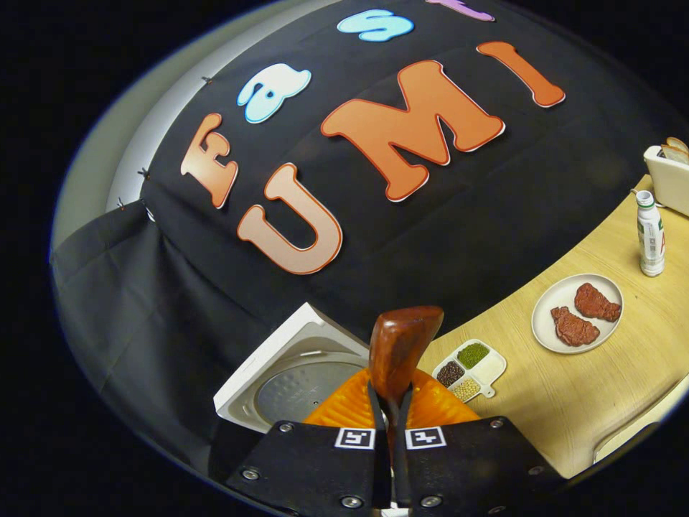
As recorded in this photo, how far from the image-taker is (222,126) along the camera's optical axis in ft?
1.694

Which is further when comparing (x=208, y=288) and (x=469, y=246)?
(x=208, y=288)

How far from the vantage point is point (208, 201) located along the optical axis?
25.19 inches

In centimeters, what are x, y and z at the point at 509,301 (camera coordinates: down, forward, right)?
(13.0, 48.0, 42.9)

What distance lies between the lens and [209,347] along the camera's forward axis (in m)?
0.599

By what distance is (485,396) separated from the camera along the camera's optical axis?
0.309 meters

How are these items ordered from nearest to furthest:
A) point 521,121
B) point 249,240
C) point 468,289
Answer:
1. point 521,121
2. point 468,289
3. point 249,240

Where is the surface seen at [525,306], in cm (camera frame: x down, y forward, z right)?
(13.6, 41.5, 43.3)

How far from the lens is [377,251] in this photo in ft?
1.946

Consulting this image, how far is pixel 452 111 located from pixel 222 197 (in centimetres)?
68.1

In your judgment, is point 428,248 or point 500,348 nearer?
point 500,348

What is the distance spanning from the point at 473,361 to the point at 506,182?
1.627ft

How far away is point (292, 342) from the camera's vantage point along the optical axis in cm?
19.5

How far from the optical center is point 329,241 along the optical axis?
611 mm

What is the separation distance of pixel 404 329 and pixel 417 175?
49.6cm

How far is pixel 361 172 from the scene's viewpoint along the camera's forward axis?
504 mm

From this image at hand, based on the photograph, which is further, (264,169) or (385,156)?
(264,169)

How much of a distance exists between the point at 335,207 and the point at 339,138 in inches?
7.81

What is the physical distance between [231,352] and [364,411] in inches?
29.24

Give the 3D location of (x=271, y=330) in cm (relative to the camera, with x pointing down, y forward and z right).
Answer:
(30.3, 80.2, -28.7)

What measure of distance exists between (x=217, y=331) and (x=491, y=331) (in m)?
0.832

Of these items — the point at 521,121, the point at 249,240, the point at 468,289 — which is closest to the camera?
the point at 521,121

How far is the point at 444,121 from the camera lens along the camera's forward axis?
0.396 metres
